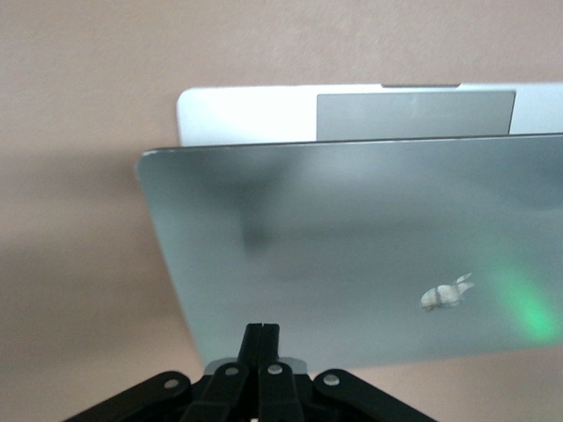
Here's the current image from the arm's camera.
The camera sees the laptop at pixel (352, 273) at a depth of 23.4 cm.
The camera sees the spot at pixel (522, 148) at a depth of 20.5 cm.
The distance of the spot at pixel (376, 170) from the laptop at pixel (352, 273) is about 7.5 cm.
